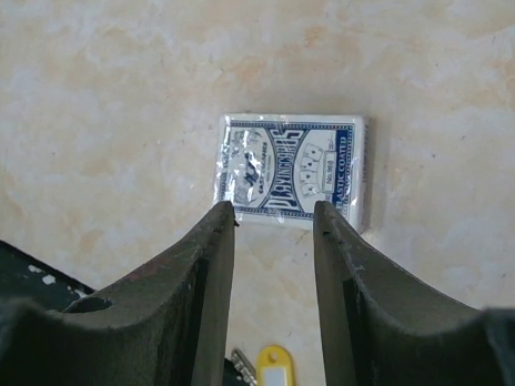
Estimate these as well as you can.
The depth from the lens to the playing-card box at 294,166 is 0.274 m.
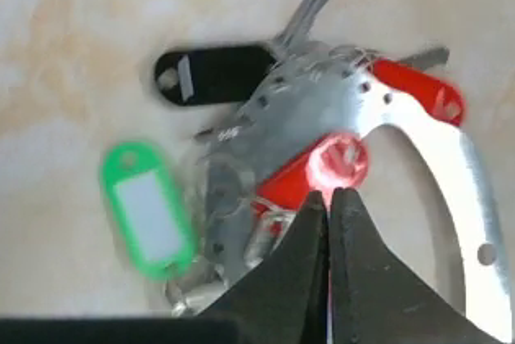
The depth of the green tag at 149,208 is 0.243 m.
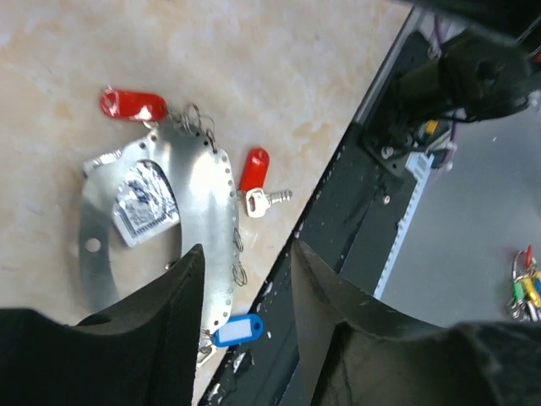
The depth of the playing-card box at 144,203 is 0.257 m.
